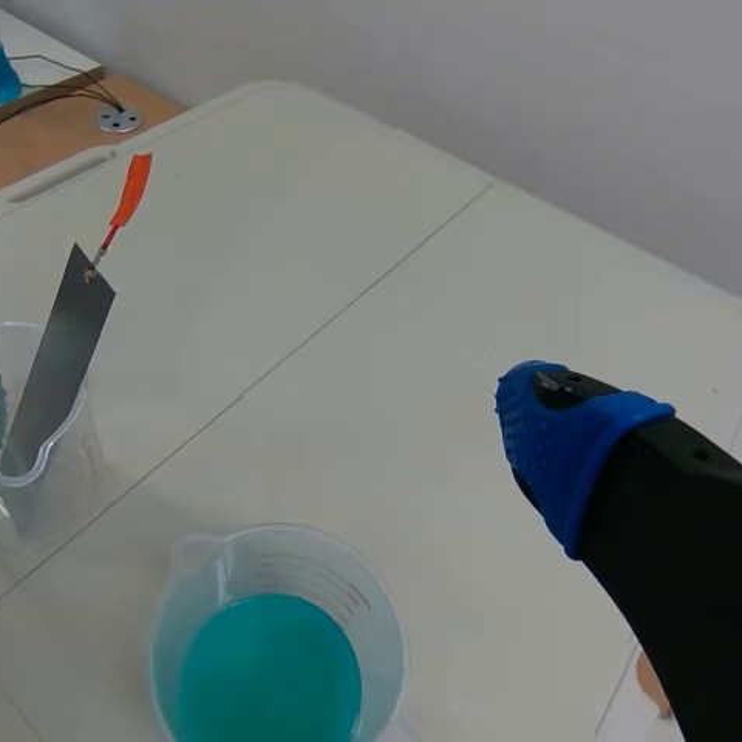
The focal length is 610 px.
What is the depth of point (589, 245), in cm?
50.3
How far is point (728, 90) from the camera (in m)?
0.499
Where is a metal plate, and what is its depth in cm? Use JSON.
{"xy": [115, 122], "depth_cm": 93.2}
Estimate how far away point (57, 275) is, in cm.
43.7
